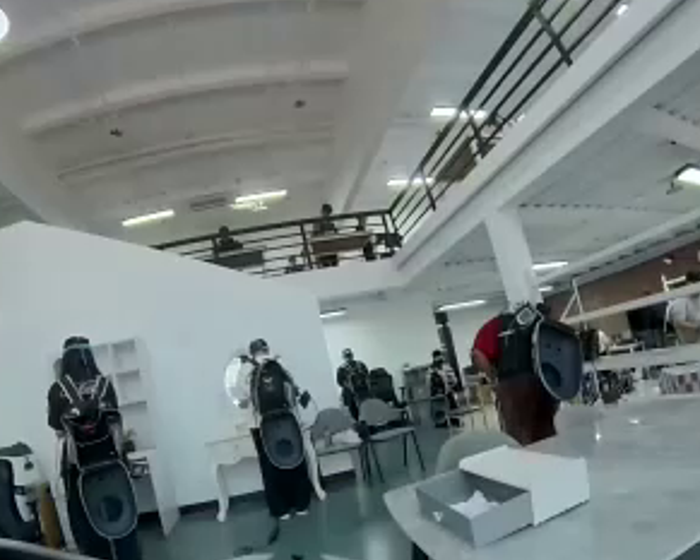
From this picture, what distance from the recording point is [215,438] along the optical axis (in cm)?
312.7

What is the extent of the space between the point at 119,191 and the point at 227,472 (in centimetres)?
553.1

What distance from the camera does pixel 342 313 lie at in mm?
5326

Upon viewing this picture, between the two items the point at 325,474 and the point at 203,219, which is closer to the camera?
the point at 325,474

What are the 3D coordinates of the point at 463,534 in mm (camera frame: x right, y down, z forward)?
(205, 414, 503)

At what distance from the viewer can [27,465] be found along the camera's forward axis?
2391 mm

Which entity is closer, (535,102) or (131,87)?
(535,102)

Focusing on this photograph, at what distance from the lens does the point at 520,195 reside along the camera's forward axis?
3459mm

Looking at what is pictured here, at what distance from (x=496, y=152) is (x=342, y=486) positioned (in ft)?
11.570

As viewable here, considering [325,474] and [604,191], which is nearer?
[325,474]

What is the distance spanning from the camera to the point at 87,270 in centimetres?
333.8

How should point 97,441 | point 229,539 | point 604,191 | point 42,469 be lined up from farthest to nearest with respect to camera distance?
point 604,191 → point 42,469 → point 229,539 → point 97,441

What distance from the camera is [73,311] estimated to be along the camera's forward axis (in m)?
3.151

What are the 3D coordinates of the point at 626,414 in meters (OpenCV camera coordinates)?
(0.985, 0.407, 1.072)

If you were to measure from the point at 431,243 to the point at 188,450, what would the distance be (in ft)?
12.697

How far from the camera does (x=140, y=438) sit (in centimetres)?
290.0

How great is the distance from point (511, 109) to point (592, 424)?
3.348 metres

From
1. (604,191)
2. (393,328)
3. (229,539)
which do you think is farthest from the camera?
(393,328)

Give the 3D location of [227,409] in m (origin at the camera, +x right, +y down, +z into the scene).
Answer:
(-1.203, 1.241, 3.259)

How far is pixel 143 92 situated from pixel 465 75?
3.988 m

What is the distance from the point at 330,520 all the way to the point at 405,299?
376.7cm

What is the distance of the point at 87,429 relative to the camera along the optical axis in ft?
4.141

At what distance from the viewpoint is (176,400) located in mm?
3146
